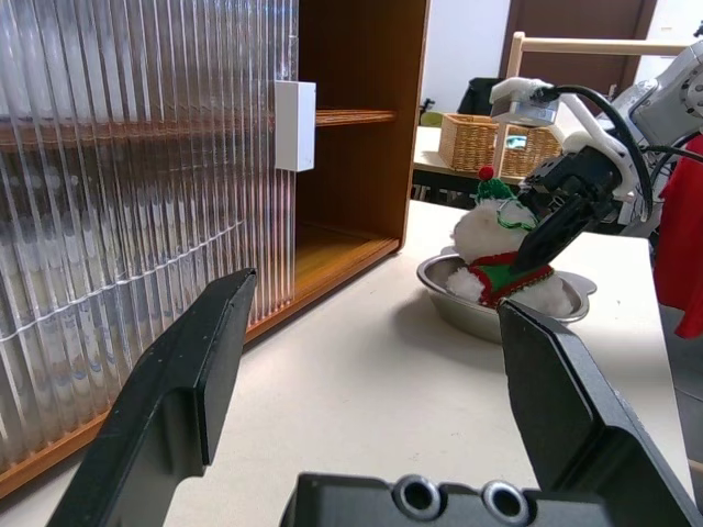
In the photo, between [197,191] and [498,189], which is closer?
[197,191]

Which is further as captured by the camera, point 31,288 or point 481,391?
point 481,391

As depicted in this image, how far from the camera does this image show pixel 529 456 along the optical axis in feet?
0.29

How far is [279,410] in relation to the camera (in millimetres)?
271

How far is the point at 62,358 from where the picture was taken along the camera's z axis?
0.690 feet

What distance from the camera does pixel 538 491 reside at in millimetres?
62

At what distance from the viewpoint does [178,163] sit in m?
0.24

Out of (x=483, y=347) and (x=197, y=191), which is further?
(x=483, y=347)

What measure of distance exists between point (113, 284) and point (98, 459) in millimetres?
187

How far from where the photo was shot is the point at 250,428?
254 mm

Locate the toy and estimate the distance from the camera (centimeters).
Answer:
(499,248), 35.3 centimeters

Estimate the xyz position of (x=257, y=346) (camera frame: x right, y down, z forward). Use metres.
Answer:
(-0.070, 0.062, 0.330)

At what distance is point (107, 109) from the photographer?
0.654 ft

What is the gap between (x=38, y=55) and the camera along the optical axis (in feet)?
0.57

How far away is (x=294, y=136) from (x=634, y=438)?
26.4cm

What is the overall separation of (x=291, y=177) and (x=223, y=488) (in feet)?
0.68

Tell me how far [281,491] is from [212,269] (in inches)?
5.46

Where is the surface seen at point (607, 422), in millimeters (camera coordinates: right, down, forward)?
(41, 25, 68)
